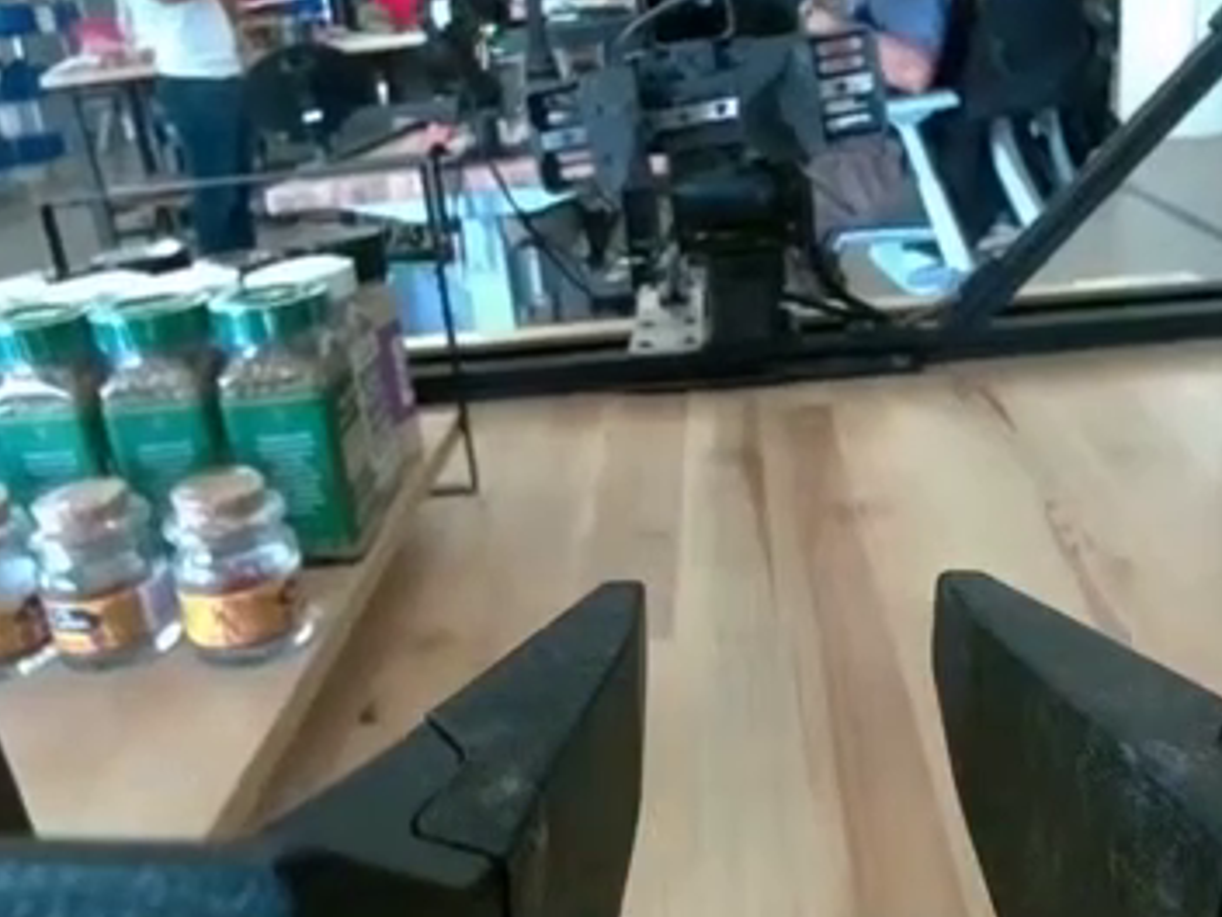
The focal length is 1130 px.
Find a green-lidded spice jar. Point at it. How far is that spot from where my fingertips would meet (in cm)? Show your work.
Where the fingertips would meet: pixel (798, 627), depth ≈ 11.0 cm
Green-lidded spice jar: pixel (289, 408), depth ≈ 41.5 cm
Forward = object depth − fingertip depth = 41.5 − 11.0 = 30.5 cm
Right of the fingertips ≈ -15.9 cm
Down from the fingertips ≈ -2.7 cm
Straight-line distance = √(forward² + right² + down²) = √(30.5² + (-15.9)² + (-2.7)²) = 34.5 cm
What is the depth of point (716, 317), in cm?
75.7
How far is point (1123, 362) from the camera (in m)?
0.715
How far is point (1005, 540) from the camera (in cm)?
50.9
